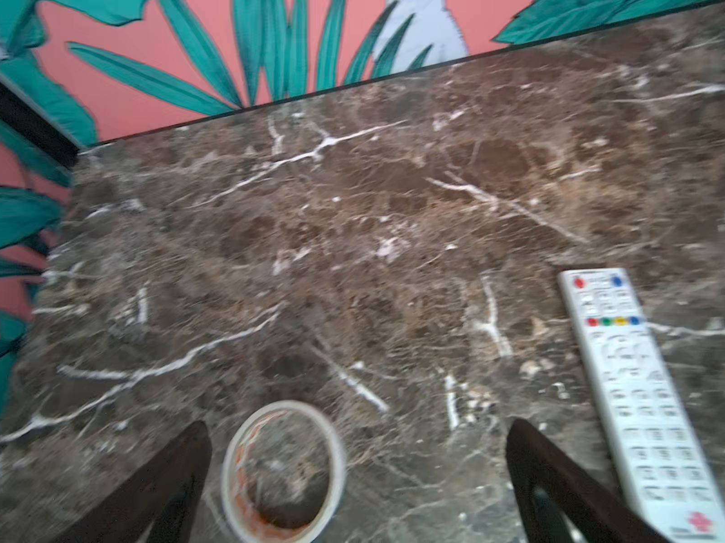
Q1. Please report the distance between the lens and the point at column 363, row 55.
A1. 42.1 cm.

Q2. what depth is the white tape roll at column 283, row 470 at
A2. 25.1 cm.

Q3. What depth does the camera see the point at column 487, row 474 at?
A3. 23.8 cm.

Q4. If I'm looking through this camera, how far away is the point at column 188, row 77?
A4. 40.3 cm.

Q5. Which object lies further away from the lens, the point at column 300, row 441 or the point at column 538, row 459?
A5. The point at column 300, row 441.

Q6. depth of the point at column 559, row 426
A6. 24.7 cm.

